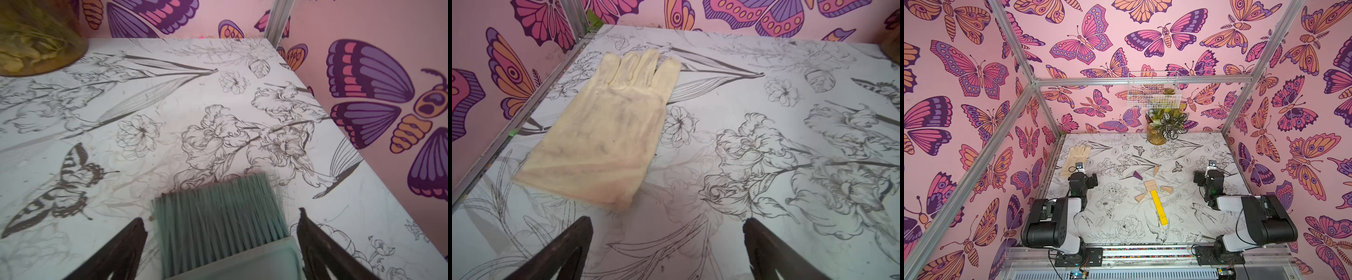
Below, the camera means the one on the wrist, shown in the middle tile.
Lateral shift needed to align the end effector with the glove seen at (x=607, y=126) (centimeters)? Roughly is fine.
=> 8 cm left.
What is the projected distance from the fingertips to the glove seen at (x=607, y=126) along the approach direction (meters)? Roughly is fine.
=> 0.12 m.
